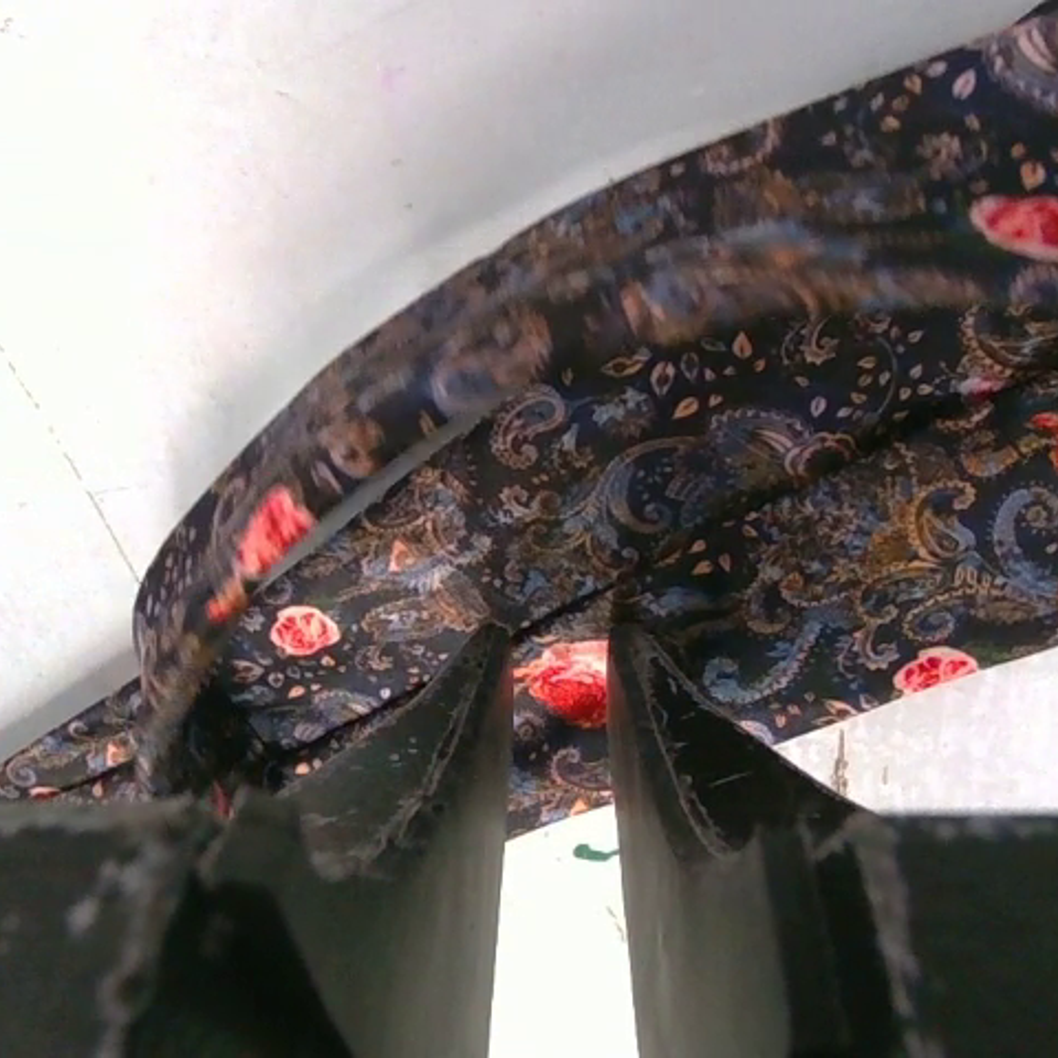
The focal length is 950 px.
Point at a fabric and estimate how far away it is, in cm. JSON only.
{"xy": [990, 358], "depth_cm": 11.4}
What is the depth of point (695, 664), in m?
0.144
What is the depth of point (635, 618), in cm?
14.3
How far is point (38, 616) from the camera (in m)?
0.187
